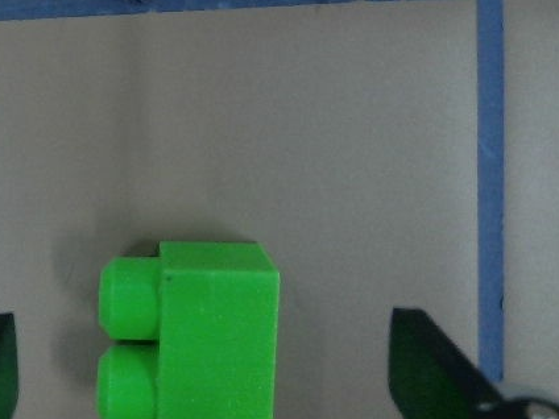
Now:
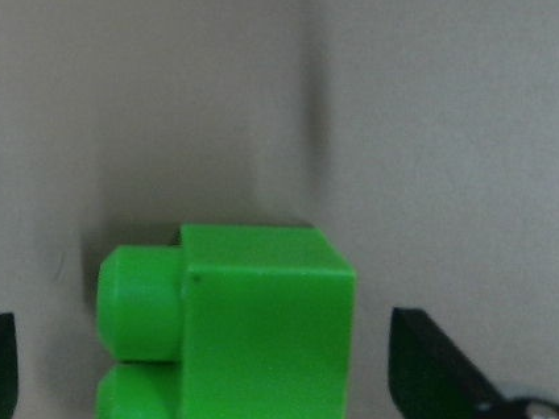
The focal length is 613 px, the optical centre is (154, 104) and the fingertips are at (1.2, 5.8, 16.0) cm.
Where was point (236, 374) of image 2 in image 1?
[196, 349]
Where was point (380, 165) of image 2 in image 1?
[304, 197]
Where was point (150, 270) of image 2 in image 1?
[136, 274]
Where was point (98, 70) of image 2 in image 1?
[99, 129]
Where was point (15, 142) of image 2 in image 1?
[37, 182]
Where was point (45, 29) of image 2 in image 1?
[61, 100]
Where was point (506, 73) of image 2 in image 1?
[396, 129]
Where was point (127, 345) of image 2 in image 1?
[120, 329]
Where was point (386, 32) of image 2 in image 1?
[308, 101]
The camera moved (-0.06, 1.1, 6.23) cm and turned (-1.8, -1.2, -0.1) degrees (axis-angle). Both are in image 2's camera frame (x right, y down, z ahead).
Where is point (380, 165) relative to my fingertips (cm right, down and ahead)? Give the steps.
Same point in image 1: (304, 197)
Lens distortion: small
Corrected for the turn = (304, 197) rotated by (1.8, 1.2, 0.1) degrees = (317, 178)
Disparity in x = 317 - 380 = -63 px
Pixels from centre = 317 - 154 = 163 px
Depth = (focal length * move right - pixels from centre * move ahead) / disparity = (613 * (-0.06) - 163 * 6.23) / (-63) = (-36.78 - 1015.49) / (-63) = -1052.27 / (-63) = 16.7 cm
Right of the camera = (x - centre x) * depth / focal length = (380 - 154) * 16.7 / 613 = 6.2 cm
Down from the camera = (y - centre y) * depth / focal length = (165 - 104) * 16.7 / 613 = 1.7 cm
Offset = (right, down, depth) - fingertips = (6.2, 1.7, 16.7) - (1.2, 5.8, 16.0) = (5.0, -4.1, 0.7) cm
Between the fingers? no
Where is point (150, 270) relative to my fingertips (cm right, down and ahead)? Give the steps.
Same point in image 1: (136, 274)
Lens distortion: small
Corrected for the turn = (136, 274) rotated by (1.8, 1.2, 0.1) degrees = (149, 253)
Disparity in y = 253 - 270 = -17 px
Pixels from centre = 253 - 104 = 149 px
Depth = (focal length * move down - pixels from centre * move ahead) / disparity = (613 * 1.1 - 149 * 6.23) / (-17) = (674.3 - 928.27) / (-17) = -253.97 / (-17) = 14.9 cm
Right of the camera = (x - centre x) * depth / focal length = (150 - 154) * 14.9 / 613 = -0.1 cm
Down from the camera = (y - centre y) * depth / focal length = (270 - 104) * 14.9 / 613 = 4.0 cm
Offset = (right, down, depth) - fingertips = (-0.1, 4.0, 14.9) - (1.2, 5.8, 16.0) = (-1.3, -1.8, -1.1) cm
Between the fingers? no
